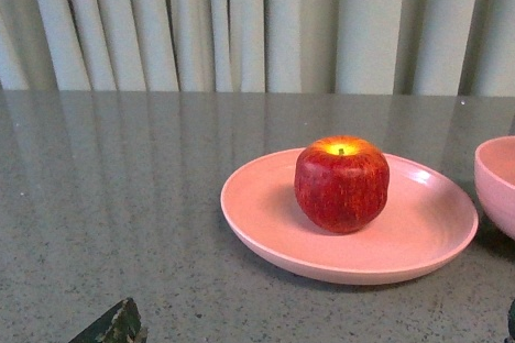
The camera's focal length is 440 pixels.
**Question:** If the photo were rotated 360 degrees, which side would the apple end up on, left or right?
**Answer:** Right.

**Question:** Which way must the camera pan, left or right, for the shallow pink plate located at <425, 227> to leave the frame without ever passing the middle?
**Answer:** Left.

